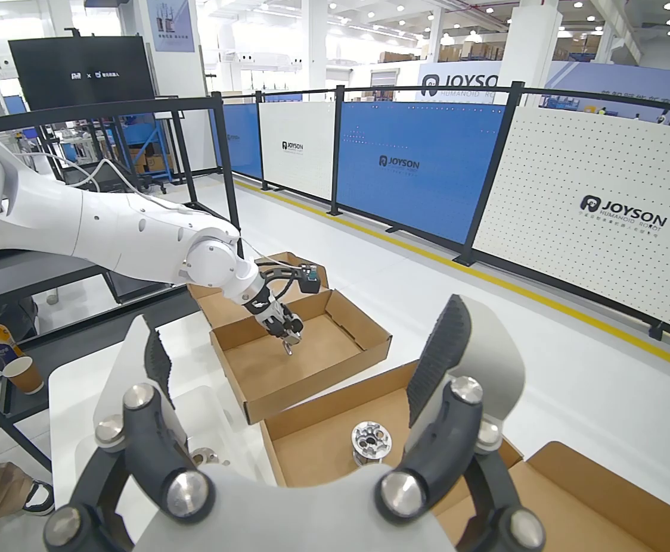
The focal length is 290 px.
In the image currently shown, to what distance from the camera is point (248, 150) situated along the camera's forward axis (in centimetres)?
327.0

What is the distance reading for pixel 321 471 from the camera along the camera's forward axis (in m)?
0.418

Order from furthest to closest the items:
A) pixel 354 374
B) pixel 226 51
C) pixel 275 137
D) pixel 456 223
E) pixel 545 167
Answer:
pixel 226 51, pixel 275 137, pixel 456 223, pixel 545 167, pixel 354 374

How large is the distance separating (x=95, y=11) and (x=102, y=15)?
9.3 cm

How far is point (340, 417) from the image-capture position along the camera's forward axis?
495mm

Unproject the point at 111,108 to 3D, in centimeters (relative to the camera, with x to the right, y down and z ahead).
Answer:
(-49.0, -36.8, 58.1)

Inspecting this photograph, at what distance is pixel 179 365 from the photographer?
1.870 feet

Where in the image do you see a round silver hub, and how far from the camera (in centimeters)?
(372, 437), 44.2 centimeters

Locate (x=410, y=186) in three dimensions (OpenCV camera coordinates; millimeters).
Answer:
(488, -588, 1961)

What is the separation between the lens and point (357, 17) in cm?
474.4

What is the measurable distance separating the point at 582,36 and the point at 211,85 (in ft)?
16.976

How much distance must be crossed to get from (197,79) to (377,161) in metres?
3.648

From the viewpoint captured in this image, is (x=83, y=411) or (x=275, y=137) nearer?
(x=83, y=411)

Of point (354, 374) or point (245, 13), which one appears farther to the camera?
point (245, 13)

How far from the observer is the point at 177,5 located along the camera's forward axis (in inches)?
140.38

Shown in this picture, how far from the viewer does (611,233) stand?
1306 millimetres

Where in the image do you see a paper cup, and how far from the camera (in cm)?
[22, 376], 52.8 cm

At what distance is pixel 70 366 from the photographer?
545mm

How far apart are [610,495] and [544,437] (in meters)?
0.740
